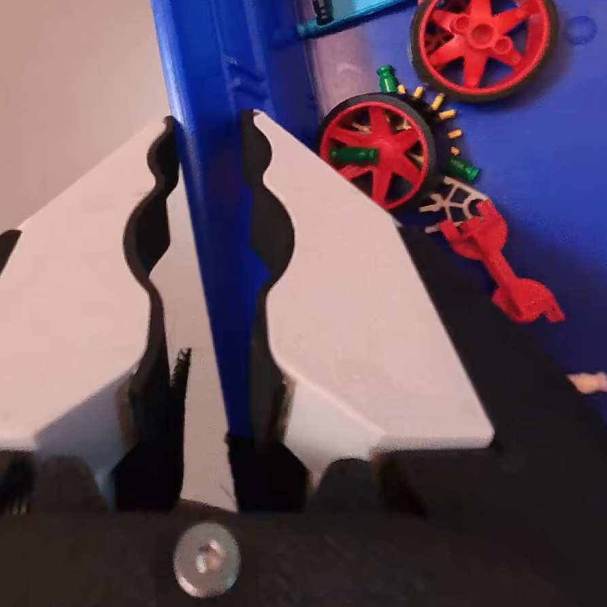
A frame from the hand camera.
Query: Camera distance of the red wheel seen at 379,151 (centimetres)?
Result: 18.7cm from the camera.
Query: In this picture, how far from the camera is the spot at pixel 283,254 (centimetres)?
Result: Looks like 9.8cm.
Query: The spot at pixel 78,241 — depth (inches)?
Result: 3.4in or so.
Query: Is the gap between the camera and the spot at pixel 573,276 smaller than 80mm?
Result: No.
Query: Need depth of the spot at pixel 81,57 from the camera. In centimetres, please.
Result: That's 23.3cm.
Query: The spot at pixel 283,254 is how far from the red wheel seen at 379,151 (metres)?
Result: They're about 0.103m apart.
